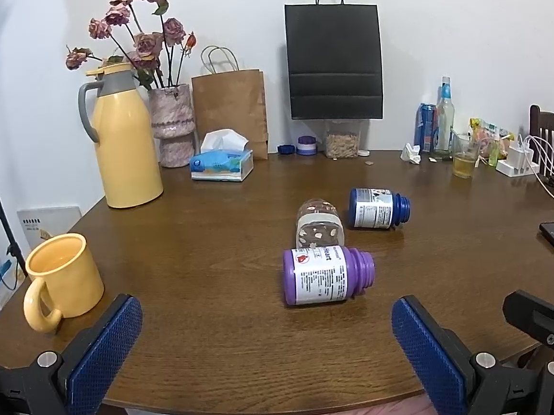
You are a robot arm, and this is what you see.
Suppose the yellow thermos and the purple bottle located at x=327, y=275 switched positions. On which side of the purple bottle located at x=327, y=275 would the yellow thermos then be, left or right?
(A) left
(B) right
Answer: B
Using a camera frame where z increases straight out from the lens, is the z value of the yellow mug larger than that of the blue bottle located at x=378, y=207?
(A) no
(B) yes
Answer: A
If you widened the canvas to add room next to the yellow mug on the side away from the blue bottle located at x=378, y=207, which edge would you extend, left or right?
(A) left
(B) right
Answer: A
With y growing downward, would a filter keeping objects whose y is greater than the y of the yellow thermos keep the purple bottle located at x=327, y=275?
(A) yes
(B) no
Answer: A
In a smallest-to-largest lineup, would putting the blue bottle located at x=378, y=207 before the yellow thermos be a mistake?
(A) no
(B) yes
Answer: A
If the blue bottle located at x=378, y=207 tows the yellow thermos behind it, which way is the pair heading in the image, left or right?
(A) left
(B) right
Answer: B
